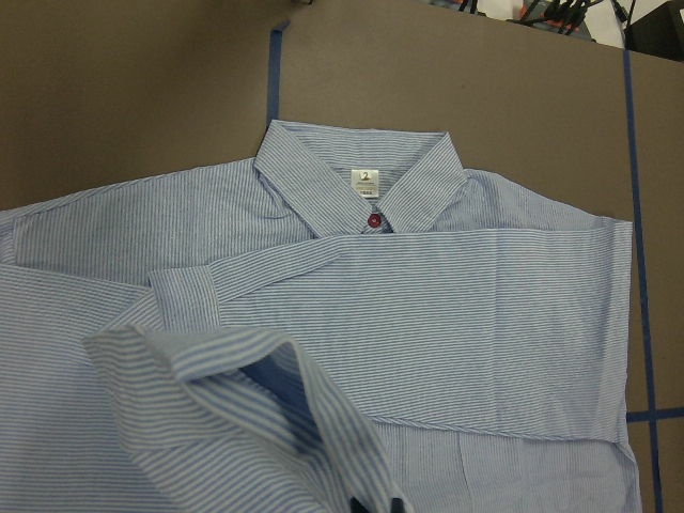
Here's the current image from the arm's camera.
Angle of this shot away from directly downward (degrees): 21
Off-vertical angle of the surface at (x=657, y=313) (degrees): 90
